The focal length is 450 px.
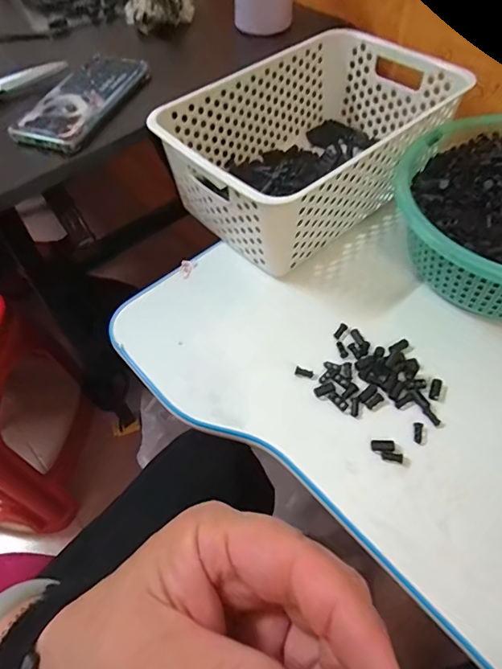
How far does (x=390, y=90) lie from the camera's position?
573 millimetres

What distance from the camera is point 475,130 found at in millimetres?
498

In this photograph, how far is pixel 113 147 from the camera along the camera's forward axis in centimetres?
46.6

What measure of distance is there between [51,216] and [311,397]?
0.499 meters

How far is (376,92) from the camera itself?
589mm

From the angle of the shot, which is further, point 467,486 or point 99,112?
point 99,112

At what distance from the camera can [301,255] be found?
46.7 centimetres

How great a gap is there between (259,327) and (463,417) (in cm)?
19.7

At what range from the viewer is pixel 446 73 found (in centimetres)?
50.8

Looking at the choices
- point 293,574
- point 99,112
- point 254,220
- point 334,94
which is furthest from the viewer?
point 334,94

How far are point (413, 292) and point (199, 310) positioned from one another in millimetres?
219

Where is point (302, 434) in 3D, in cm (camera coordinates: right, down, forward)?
(4.3, 8.4, 37.9)

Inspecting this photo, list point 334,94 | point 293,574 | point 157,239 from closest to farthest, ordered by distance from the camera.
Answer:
point 293,574
point 334,94
point 157,239

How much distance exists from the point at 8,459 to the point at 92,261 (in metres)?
0.356

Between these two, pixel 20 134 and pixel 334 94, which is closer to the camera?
pixel 20 134

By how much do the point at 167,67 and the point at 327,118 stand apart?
233 millimetres

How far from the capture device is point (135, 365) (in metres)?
0.423

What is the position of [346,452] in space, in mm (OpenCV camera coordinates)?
(78, 96, 370)

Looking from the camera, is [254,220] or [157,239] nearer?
[254,220]

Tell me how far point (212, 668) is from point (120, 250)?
2.310 ft

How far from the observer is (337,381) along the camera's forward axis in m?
0.401

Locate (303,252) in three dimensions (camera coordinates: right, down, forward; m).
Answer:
(0.054, -0.084, 0.467)

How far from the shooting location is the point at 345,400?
39.3 cm
